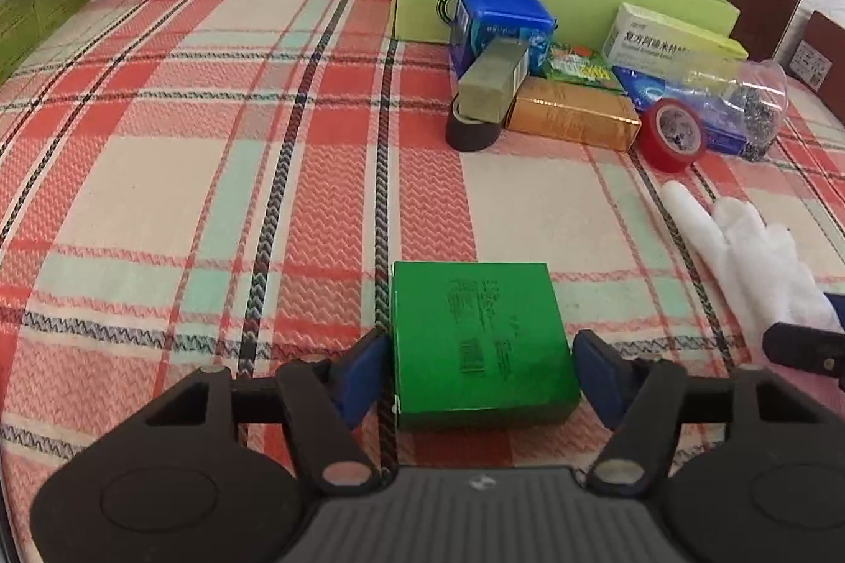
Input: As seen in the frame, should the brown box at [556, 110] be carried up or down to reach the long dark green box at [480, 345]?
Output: Down.
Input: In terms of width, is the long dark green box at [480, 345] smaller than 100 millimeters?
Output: Yes.
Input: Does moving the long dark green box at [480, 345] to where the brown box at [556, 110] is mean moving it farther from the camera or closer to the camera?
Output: Farther.
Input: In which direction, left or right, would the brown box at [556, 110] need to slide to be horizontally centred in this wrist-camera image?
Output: Left.
